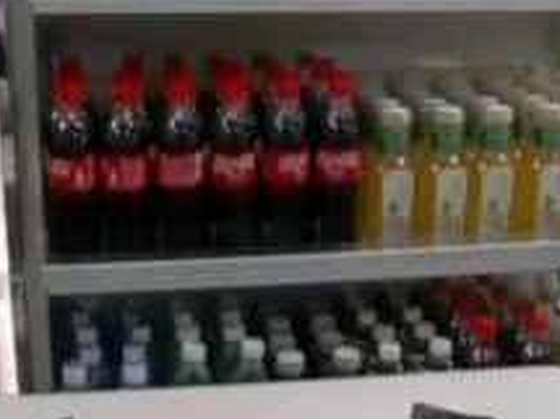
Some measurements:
farther target (point (x=230, y=238), point (x=115, y=35)) - Point (x=115, y=35)
farther target (point (x=352, y=321), point (x=191, y=3)) - Point (x=352, y=321)
farther target (point (x=446, y=230), point (x=194, y=40)) - Point (x=194, y=40)
point (x=154, y=365) depth value - 122 centimetres
point (x=154, y=365) → point (x=352, y=321) length - 32 centimetres
